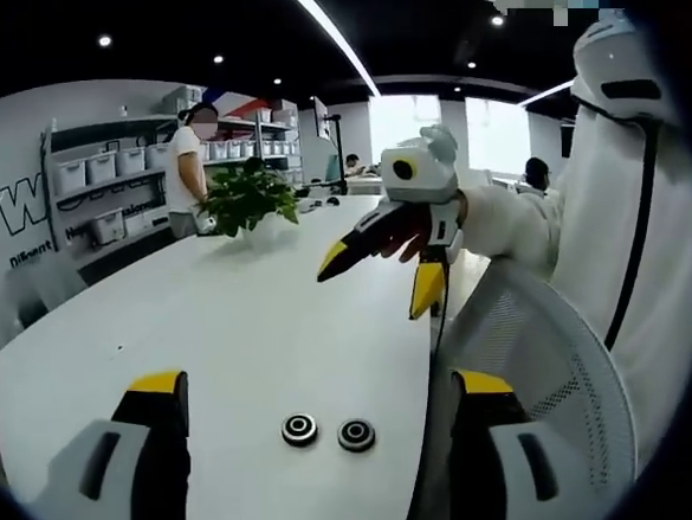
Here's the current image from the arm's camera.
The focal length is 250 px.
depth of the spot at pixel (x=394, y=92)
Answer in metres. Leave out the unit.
4.61
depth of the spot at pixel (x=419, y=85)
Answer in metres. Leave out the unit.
4.34
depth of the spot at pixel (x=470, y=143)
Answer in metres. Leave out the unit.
4.55
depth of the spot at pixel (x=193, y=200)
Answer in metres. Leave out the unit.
1.27
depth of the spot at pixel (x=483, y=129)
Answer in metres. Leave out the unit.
4.35
